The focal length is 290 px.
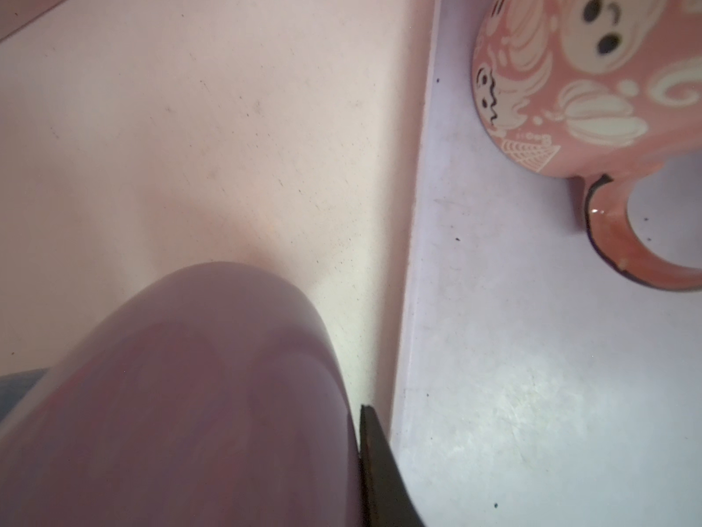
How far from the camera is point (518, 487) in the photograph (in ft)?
0.499

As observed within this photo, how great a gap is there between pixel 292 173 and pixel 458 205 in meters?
0.078

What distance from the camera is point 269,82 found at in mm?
133

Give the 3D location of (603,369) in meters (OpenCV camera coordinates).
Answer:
(0.123, 0.048, 0.145)

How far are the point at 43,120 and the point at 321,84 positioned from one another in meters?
0.131

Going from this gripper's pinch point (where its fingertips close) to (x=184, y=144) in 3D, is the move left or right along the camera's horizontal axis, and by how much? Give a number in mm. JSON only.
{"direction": "left", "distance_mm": 76}

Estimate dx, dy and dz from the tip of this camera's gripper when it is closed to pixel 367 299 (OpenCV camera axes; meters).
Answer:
(0.010, -0.033, 0.048)

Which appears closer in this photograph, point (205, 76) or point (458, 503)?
point (205, 76)

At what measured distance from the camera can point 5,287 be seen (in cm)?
14.2

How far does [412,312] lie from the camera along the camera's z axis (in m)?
0.141

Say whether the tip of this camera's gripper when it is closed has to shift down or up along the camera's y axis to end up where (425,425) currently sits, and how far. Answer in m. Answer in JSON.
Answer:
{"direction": "down", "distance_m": 0.026}

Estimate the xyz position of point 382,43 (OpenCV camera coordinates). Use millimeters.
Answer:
(14, -92, 131)

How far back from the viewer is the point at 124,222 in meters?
0.139

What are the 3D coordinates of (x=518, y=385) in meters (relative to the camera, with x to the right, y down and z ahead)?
(0.082, 0.056, 0.146)

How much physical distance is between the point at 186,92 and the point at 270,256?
8.0 cm

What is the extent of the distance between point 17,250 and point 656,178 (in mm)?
304

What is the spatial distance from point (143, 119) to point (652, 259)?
224mm

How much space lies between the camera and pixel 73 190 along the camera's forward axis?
13.8cm

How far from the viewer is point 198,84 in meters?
0.133

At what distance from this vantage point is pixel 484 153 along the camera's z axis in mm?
134

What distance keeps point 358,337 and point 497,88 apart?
115 mm

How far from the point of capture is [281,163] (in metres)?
0.136

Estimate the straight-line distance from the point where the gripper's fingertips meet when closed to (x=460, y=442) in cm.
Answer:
8.6
